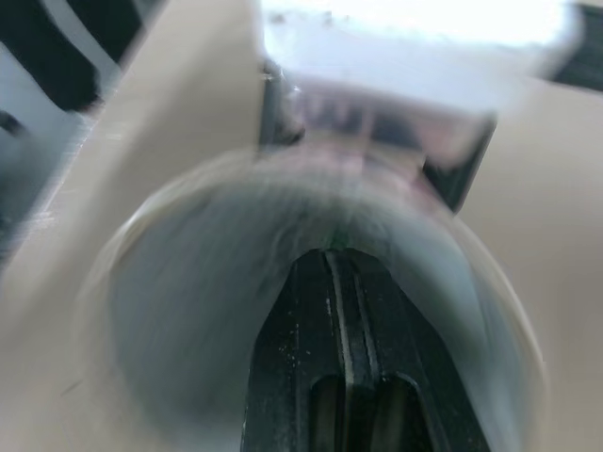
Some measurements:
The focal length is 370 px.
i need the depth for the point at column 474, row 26 5.4cm.
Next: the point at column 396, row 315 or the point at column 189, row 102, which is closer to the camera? The point at column 396, row 315.
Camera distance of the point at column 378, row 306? 6.5cm.
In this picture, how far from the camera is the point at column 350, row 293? 6.8cm.
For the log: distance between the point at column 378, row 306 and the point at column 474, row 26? 4.7cm.
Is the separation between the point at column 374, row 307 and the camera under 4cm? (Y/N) N.
